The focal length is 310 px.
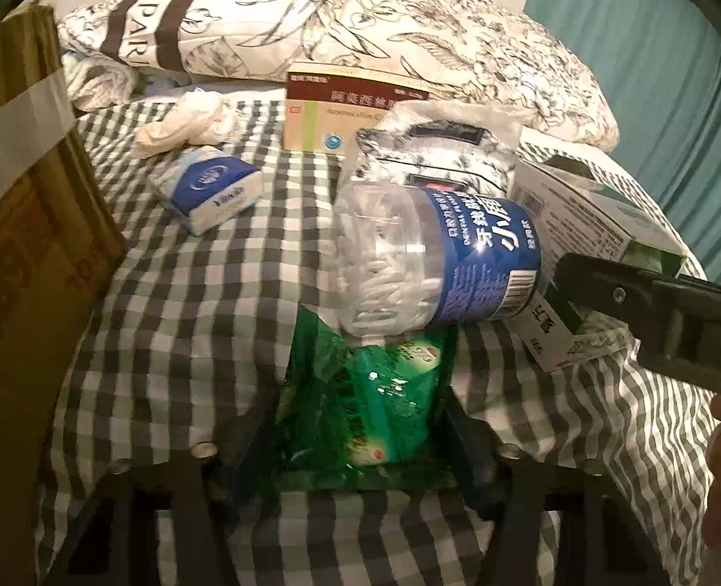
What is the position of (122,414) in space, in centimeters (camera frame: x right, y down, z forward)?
(-9.6, 4.7, 8.9)

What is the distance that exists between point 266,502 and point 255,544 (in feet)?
0.055

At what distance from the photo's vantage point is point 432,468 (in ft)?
0.294

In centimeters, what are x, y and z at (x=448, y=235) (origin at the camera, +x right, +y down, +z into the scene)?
(3.0, -2.0, 10.2)

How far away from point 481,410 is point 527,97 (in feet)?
1.677

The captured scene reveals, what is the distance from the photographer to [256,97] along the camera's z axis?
1.057 feet

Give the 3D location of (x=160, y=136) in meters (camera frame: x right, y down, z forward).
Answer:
(-0.156, -0.127, 0.182)

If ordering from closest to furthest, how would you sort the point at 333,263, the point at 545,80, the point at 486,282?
the point at 486,282 < the point at 333,263 < the point at 545,80

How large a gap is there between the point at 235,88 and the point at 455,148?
0.350 meters

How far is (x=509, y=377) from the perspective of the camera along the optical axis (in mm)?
127

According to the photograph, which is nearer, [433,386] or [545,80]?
[433,386]

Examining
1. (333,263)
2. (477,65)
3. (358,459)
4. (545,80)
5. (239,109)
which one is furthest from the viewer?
(545,80)

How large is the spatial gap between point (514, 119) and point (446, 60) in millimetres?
275

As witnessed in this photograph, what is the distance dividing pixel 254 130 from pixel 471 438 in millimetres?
284

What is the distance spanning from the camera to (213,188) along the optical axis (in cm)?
15.1

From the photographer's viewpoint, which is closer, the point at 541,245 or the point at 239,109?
the point at 541,245

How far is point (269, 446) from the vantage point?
0.087 m

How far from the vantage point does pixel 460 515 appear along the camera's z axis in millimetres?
91

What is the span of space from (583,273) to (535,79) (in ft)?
1.667

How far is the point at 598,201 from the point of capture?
9.4cm

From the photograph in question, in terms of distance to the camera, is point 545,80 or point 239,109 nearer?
point 239,109

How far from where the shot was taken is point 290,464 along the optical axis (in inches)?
3.47

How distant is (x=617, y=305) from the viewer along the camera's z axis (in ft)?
0.253
